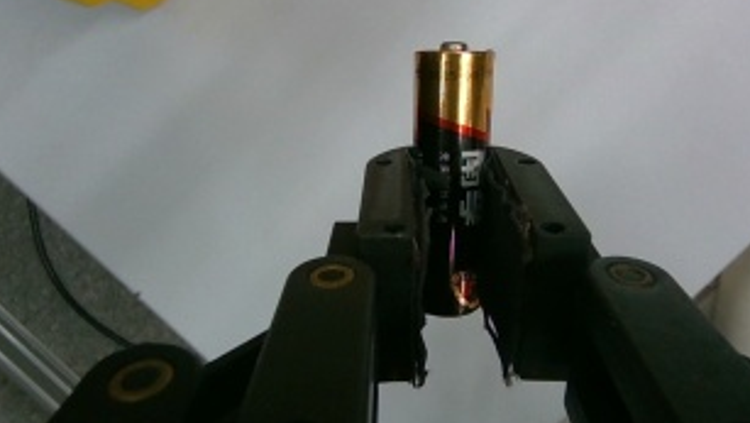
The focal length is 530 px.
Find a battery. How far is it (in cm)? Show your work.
Location: (453, 69)
Opposite edges: (454, 42), (454, 314)
Size in pixels = 314 - 42 = 272 px
Real size: about 4.5 cm
Depth = focal length * real size / size in pixels = 530 * 4.5 / 272 = 8.8 cm
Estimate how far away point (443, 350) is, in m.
0.341
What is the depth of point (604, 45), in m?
0.315
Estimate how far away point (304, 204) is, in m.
0.325
